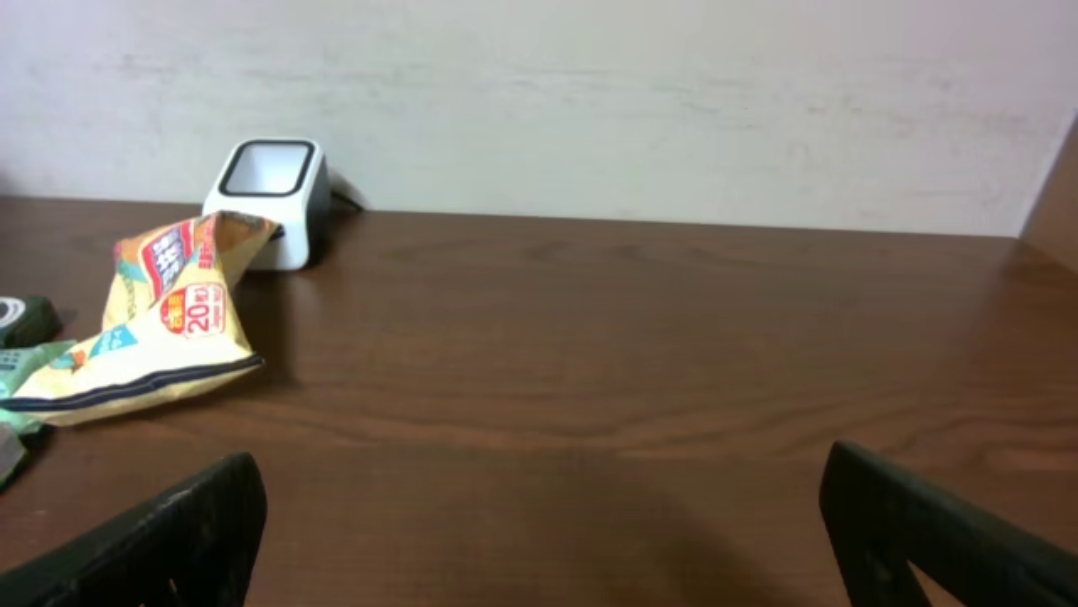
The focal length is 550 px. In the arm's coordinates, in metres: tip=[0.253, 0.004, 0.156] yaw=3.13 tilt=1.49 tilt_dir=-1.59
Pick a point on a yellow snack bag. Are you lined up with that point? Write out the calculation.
Yellow snack bag: at (170, 351)
Where the gripper would land if lowered straight down: below the image
Error right in the image ~ -0.202 m
Error up in the image ~ 0.184 m
Image right, in the arm's axes = (cos(yaw), sin(yaw)) = (cos(3.13), sin(3.13)) = (-1.000, 0.012)
Image up, in the arm's axes = (-sin(yaw), cos(yaw)) = (-0.012, -1.000)
Move = error right * image right + error up * image up = -0.202 * (-1.000, 0.012) + 0.184 * (-0.012, -1.000) = (0.200, -0.186) m
Goal = tip + move = (0.253, 0.004) + (0.200, -0.186) = (0.453, -0.182) m
Length of the move = sqrt(0.200**2 + (-0.186)**2) = 0.273 m
Lined up (within 0.02 m)? 0.273 >= 0.02, so no
